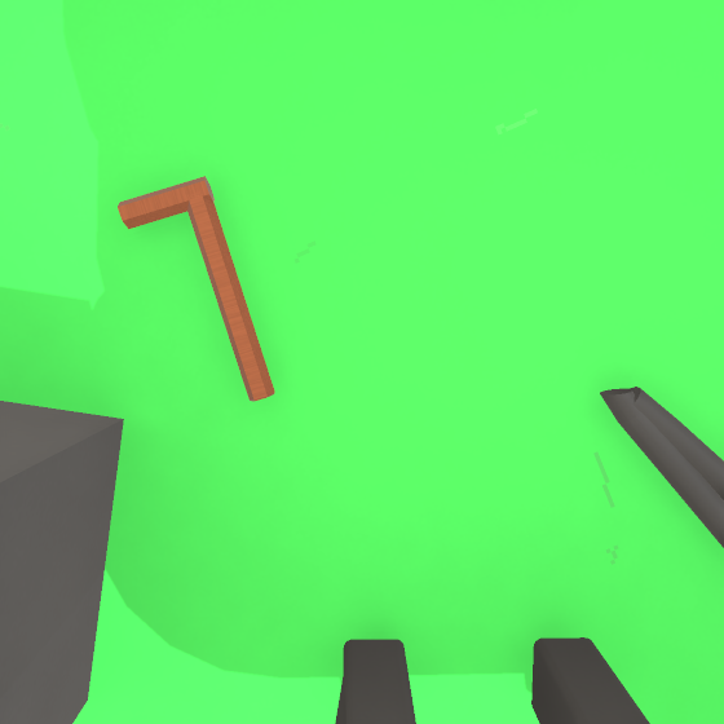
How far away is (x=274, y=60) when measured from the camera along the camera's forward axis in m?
0.09

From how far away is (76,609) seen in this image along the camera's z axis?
3.52 inches

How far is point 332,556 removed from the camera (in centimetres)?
10.0

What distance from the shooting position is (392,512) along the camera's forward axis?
0.10 m

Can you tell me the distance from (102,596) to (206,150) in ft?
0.24

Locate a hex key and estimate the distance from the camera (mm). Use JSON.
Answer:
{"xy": [216, 268], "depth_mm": 92}

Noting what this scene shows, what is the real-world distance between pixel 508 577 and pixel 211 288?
2.63 inches

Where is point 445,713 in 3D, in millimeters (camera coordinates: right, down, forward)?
(14, 59, 103)

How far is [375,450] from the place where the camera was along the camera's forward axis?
0.10 meters

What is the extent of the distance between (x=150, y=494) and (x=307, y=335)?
3.6 centimetres

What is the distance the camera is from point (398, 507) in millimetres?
100

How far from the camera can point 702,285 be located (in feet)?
0.32

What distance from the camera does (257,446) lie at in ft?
0.32

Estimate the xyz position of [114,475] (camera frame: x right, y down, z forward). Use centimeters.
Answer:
(-3.9, 1.8, 9.7)
